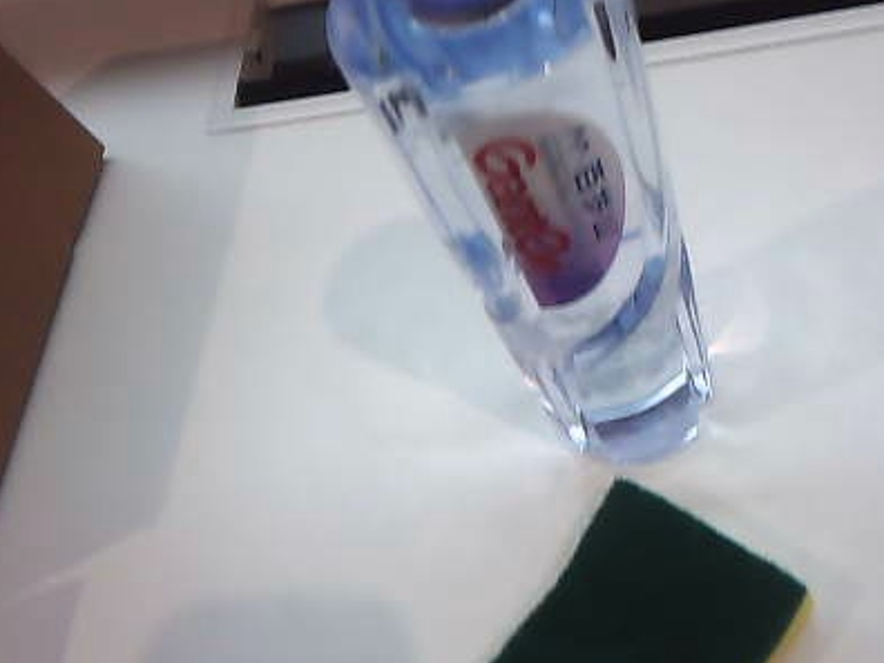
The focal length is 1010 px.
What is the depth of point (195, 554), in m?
0.393
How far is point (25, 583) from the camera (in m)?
0.405
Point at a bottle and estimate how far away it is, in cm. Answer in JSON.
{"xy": [483, 36], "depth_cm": 19.2}
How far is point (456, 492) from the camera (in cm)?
37.9
